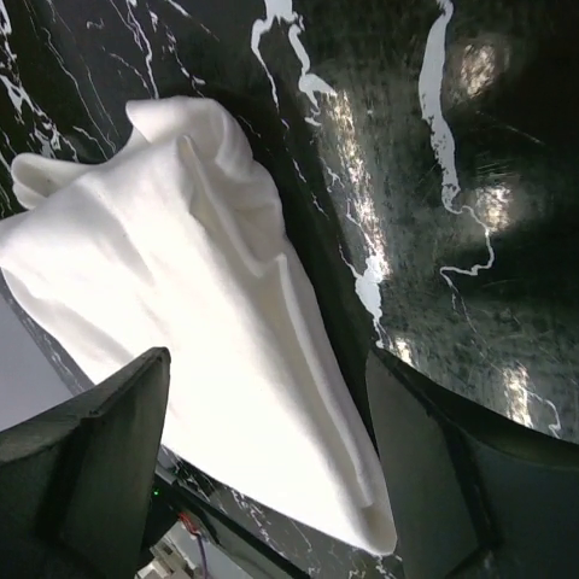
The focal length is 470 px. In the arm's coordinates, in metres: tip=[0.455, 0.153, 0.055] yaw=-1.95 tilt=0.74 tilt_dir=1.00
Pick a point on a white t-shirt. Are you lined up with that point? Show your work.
White t-shirt: pixel (183, 314)
Where the gripper would land if lowered vertically: (351, 283)
Gap right in the picture ≈ -0.058 m
Gap up in the picture ≈ -0.027 m
Picture right, in the arm's axes = (cos(yaw), sin(yaw)) = (cos(-1.95), sin(-1.95)) = (-0.370, -0.929)
Picture up, in the arm's axes = (-sin(yaw), cos(yaw)) = (0.929, -0.370)
Move = gap right × picture right + gap up × picture up = -0.058 × (-0.370, -0.929) + (-0.027) × (0.929, -0.370) = (-0.004, 0.064) m
Goal = tip + move = (0.455, 0.153) + (-0.004, 0.064) = (0.451, 0.217) m
Length of the move = √((-0.004)² + 0.064²) = 0.064 m
Lined up (within 0.02 m)? 0.064 ≥ 0.02, so no
